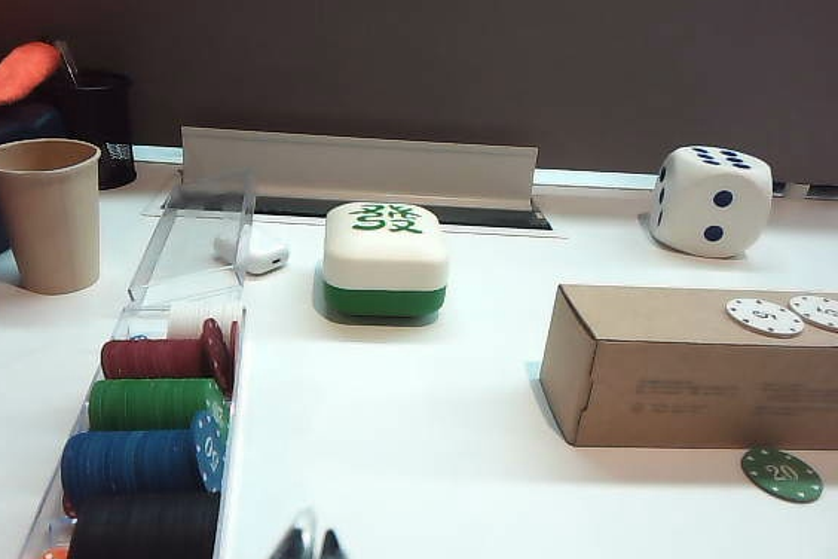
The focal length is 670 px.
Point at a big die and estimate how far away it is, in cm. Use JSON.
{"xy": [710, 199], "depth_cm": 58.7}
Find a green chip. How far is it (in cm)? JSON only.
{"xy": [783, 473], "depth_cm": 35.6}
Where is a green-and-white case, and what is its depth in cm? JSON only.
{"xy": [384, 260], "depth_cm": 44.4}
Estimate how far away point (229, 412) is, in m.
0.349
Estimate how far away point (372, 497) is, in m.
0.324
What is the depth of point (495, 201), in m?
0.706
